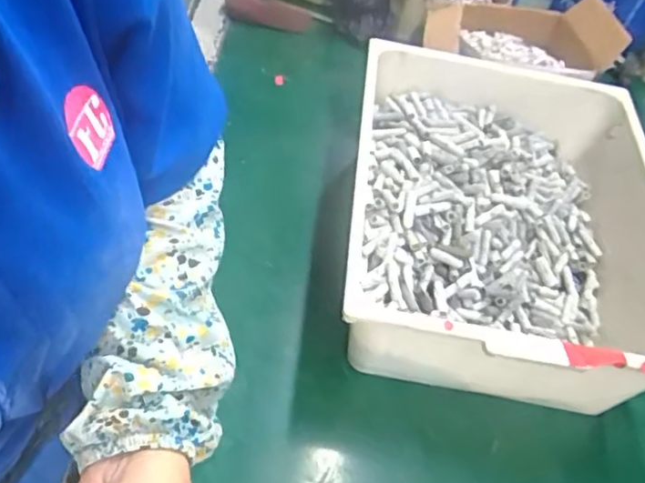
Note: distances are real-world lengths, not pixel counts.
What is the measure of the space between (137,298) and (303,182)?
1.328 feet

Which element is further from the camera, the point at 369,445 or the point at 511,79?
the point at 511,79

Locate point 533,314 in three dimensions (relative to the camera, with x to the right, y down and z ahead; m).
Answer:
(0.195, 0.068, 0.584)

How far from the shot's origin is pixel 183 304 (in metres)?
0.33

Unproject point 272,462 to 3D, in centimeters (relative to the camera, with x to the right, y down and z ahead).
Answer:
(-4.0, 17.7, 49.0)

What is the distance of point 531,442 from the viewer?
1.713ft

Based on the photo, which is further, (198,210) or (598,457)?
(598,457)

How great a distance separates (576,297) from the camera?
2.029 ft

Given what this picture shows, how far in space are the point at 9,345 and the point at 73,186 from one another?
0.06 m

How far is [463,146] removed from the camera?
62.6 cm

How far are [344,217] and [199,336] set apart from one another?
339 mm

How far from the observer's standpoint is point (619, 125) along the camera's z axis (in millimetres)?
676

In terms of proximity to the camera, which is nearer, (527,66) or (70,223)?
(70,223)

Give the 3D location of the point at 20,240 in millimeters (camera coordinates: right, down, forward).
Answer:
(-106, 0, 213)

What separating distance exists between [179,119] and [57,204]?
111mm

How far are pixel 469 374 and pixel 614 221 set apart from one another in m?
0.25

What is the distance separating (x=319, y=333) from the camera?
57.2 centimetres

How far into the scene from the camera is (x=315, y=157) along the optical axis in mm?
733

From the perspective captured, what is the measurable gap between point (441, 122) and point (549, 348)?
28.8cm

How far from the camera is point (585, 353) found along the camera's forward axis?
1.478 feet

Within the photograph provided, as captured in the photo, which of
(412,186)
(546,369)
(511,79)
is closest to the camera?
(546,369)

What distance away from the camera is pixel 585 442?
1.736ft

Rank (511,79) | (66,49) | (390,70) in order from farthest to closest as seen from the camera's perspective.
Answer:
(511,79), (390,70), (66,49)
